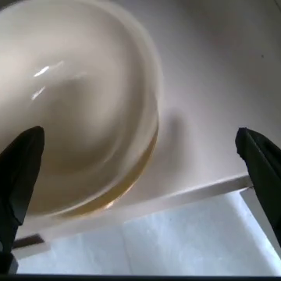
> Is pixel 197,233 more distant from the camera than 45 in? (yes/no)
no
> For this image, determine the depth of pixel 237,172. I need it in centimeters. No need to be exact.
20 cm
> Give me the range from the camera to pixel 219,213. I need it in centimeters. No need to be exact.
57 cm
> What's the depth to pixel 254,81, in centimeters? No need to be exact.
21 cm
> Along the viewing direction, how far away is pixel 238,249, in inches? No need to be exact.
21 in
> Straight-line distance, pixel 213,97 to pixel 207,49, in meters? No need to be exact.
0.05 m
